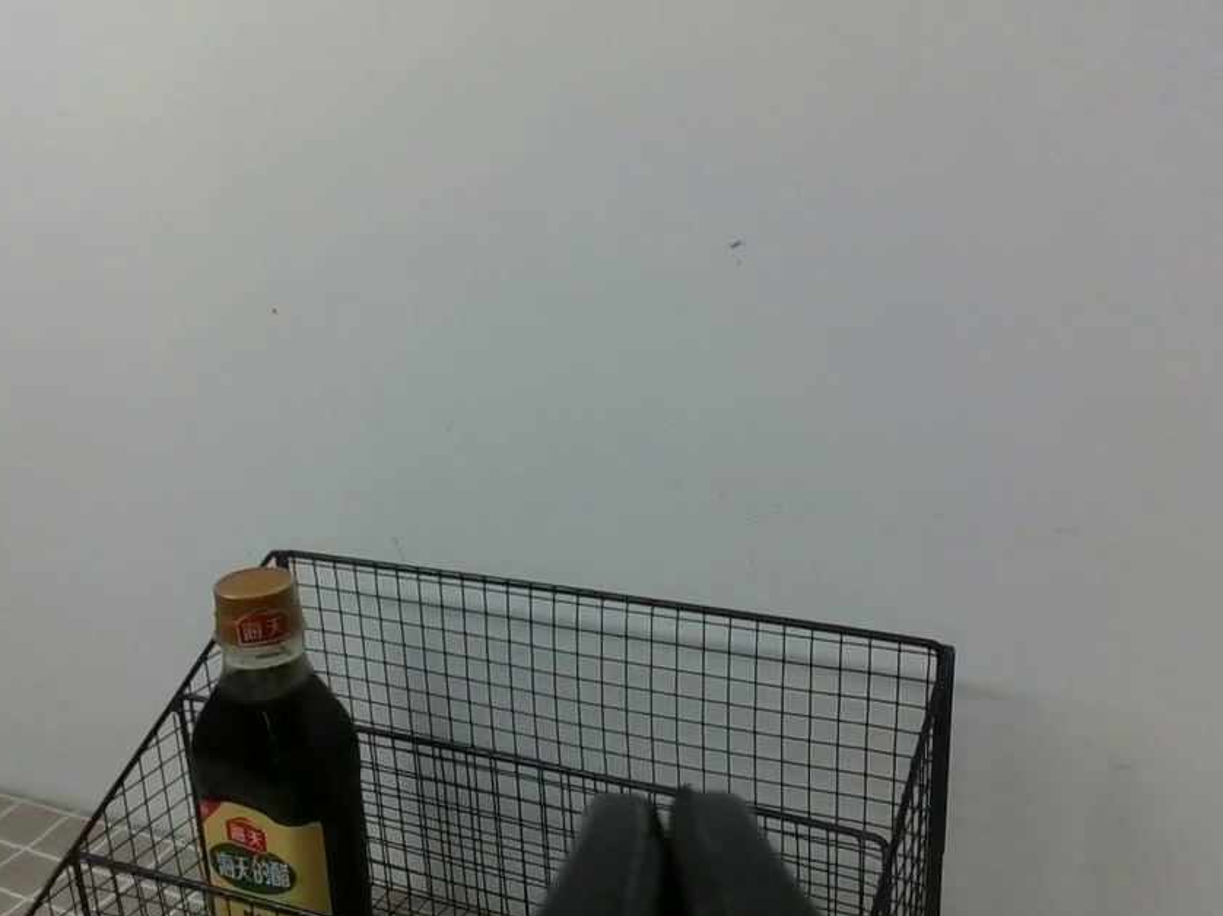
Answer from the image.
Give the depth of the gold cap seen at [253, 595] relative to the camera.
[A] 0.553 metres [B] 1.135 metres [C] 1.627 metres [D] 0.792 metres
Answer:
A
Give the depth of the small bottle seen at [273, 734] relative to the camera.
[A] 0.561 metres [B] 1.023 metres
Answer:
A
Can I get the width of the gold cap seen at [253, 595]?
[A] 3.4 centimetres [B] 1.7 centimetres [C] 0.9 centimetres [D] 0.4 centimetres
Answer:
A
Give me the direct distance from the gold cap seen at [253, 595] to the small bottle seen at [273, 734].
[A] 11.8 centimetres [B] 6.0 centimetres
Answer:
B
